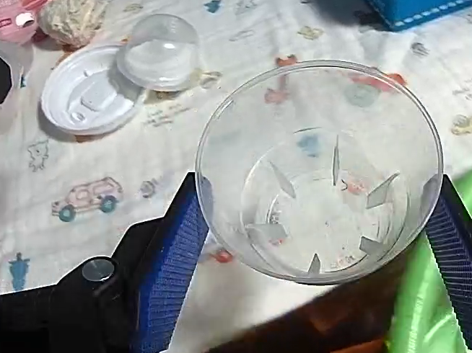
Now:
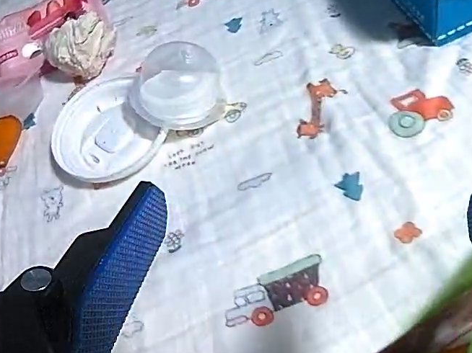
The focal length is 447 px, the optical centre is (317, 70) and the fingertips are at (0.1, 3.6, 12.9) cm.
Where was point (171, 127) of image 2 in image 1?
[152, 88]
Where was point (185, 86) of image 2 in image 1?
[167, 53]
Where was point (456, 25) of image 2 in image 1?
[413, 14]
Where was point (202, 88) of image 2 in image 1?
[183, 56]
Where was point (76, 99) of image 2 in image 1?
[64, 64]
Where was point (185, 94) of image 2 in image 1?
[167, 60]
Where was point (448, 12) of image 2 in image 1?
[406, 1]
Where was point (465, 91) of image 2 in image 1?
[417, 71]
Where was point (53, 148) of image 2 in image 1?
[42, 107]
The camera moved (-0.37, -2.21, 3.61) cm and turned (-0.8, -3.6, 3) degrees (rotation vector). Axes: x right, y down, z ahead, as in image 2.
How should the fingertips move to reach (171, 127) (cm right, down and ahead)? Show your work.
In image 1: (152, 88)
Lens distortion: small
With the camera's turn undone = (152, 88) rotated by (0.8, 3.6, -3) degrees = (184, 89)
Disparity in y = 89 − 127 = -38 px
Pixels from centre = 89 − 70 = 19 px
Depth = (focal length × move down − pixels from centre × move ahead) ÷ disparity = (447 × (-2.21) − 19 × 3.61) ÷ (-38) = (-987.87 − 68.59) ÷ (-38) = -1056.46 ÷ (-38) = 27.8 cm
Right of the camera ≈ -9.5 cm
Down from the camera ≈ 3.7 cm
Offset = (right, down, depth) − fingertips = (-9.5, 3.7, 27.8) − (0.1, 3.6, 12.9) = (-9.6, 0.1, 14.9) cm
Is that point where the fingertips would close? no
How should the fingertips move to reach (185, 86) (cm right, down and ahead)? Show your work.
In image 1: (167, 53)
Lens distortion: small
With the camera's turn undone = (167, 53) rotated by (0.8, 3.6, -3) degrees = (197, 54)
Disparity in y = 54 − 86 = -32 px
Pixels from centre = 54 − 70 = -16 px
Depth = (focal length × move down − pixels from centre × move ahead) ÷ disparity = (447 × (-2.21) − (-16) × 3.61) ÷ (-32) = (-987.87 − (-57.76)) ÷ (-32) = -930.11 ÷ (-32) = 29.1 cm
Right of the camera ≈ -8.9 cm
Down from the camera ≈ 1.0 cm
Offset = (right, down, depth) − fingertips = (-8.9, 1.0, 29.1) − (0.1, 3.6, 12.9) = (-9.0, -2.6, 16.2) cm
Is that point where the fingertips would close? no
